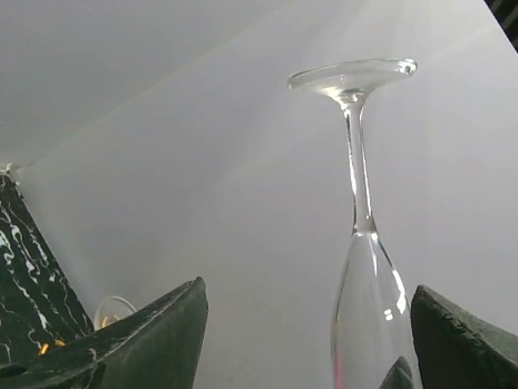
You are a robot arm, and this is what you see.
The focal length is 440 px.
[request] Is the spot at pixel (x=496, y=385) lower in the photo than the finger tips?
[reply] Yes.
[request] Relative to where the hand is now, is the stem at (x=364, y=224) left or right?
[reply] Right.
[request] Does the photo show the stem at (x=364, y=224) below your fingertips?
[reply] No.
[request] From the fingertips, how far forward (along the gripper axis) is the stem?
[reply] Approximately 7.4 cm.
